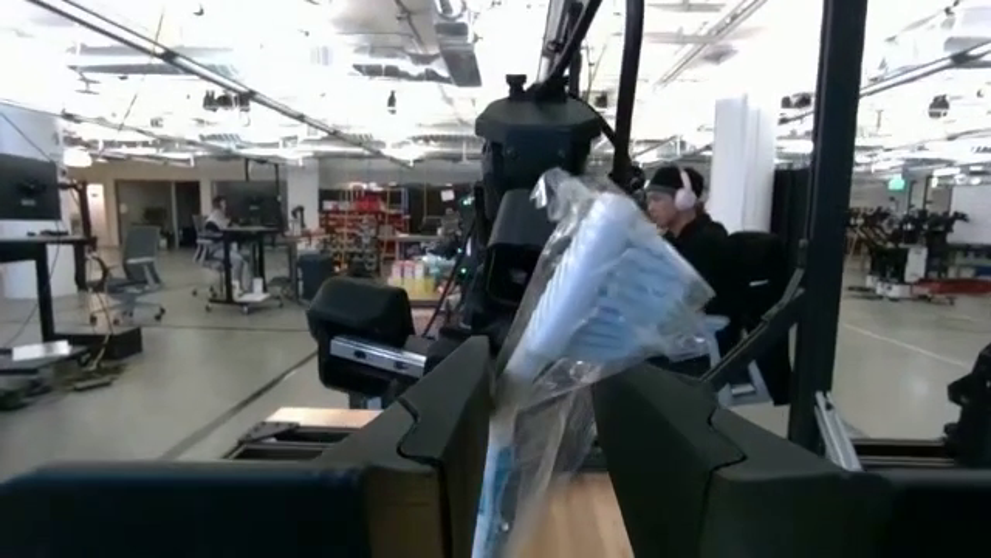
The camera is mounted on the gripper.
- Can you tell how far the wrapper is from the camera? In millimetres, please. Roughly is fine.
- 87 mm.
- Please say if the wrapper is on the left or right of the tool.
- Right.
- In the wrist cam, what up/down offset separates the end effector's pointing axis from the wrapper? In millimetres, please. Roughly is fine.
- 23 mm up.
